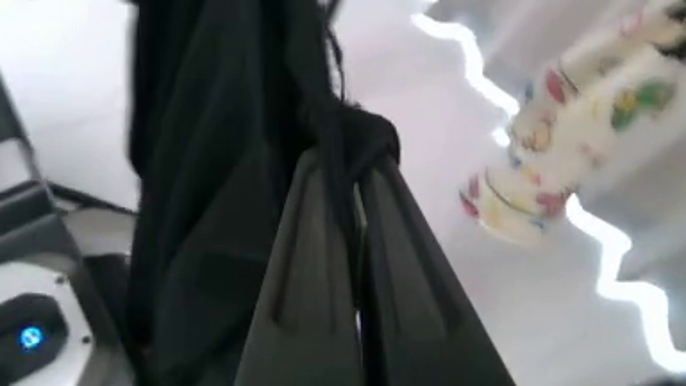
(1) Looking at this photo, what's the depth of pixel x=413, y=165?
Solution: 1.356 meters.
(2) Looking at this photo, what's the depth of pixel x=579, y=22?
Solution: 1.308 meters.
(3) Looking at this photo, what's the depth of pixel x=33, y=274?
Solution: 0.488 meters.
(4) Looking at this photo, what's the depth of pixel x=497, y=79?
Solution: 1.537 meters.
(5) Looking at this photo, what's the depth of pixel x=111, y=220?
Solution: 1.034 meters.
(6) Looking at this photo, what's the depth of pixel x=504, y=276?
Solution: 1.285 meters.
